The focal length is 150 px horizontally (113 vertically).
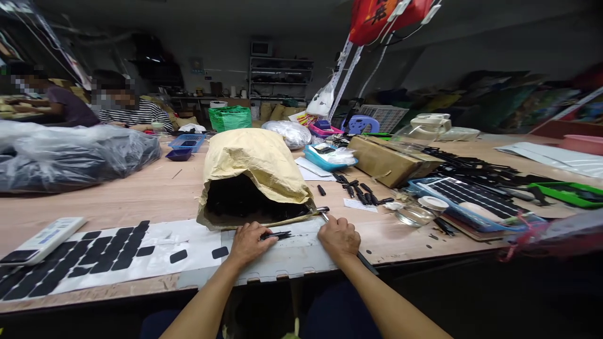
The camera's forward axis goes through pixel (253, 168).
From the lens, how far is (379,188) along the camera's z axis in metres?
0.657

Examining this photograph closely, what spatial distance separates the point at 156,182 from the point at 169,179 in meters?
0.053

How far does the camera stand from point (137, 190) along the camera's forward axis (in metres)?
0.604

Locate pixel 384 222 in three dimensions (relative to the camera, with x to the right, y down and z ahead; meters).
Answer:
(0.440, 0.241, 0.494)

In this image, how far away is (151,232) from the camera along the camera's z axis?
43.8cm

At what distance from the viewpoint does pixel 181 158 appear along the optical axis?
85.4 cm

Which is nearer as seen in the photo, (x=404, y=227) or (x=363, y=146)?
(x=404, y=227)

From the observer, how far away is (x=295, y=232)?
0.437m

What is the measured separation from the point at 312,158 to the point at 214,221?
0.657 meters

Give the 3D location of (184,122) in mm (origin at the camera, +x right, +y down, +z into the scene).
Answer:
(-1365, -1198, 2862)

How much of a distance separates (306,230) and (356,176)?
0.491m

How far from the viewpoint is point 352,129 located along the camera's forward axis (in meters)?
1.678

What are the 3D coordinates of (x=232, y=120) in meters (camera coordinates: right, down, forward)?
(-0.180, -0.547, 1.246)

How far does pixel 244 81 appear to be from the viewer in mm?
3793

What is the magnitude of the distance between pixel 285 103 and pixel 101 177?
4.122 meters

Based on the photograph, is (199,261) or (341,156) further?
(341,156)

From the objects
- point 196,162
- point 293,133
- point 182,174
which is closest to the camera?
point 182,174

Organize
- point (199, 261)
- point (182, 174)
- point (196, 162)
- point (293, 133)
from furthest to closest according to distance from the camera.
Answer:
point (293, 133) → point (196, 162) → point (182, 174) → point (199, 261)

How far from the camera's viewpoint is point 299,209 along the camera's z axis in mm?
492

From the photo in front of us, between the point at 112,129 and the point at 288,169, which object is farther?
the point at 112,129

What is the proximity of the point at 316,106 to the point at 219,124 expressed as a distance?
828 millimetres

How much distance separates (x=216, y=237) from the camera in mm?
423

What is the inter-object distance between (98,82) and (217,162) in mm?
1278
